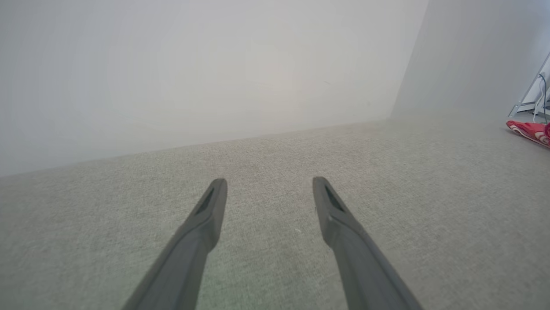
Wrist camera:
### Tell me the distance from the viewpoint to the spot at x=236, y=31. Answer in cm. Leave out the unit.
40.4

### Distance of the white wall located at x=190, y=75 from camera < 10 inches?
Nope

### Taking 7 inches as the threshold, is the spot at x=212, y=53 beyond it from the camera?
Yep

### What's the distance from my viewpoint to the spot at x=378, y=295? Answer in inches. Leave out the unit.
2.1

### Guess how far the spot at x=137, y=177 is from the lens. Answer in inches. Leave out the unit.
8.9

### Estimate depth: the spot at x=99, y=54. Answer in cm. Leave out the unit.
34.3

